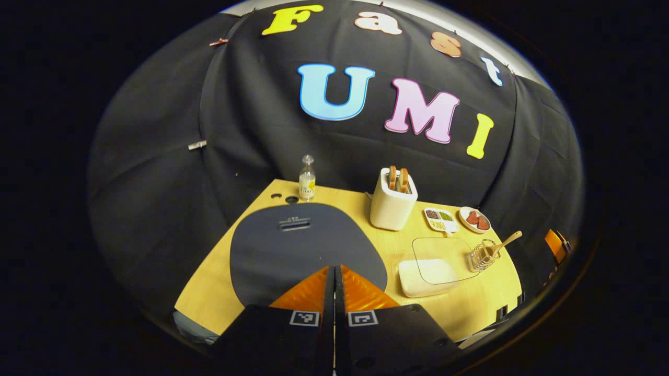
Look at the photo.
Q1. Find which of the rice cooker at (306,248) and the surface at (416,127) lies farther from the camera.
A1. The surface at (416,127)

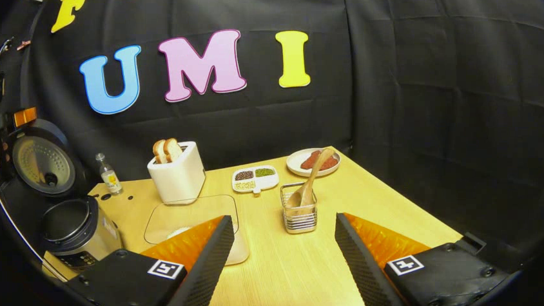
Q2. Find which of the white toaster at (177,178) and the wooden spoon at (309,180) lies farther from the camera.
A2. The white toaster

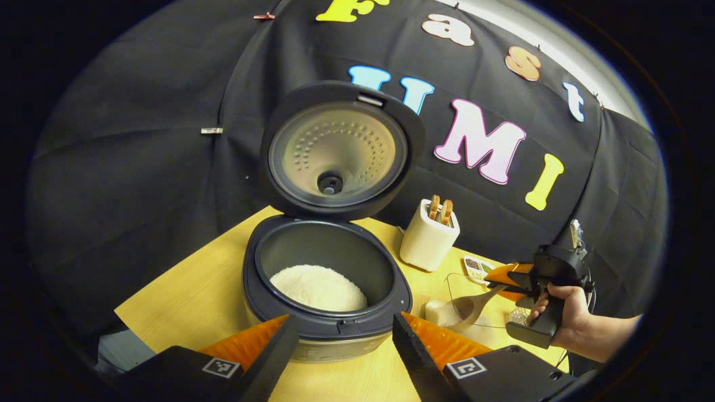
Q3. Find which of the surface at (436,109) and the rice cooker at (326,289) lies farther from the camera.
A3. The surface at (436,109)

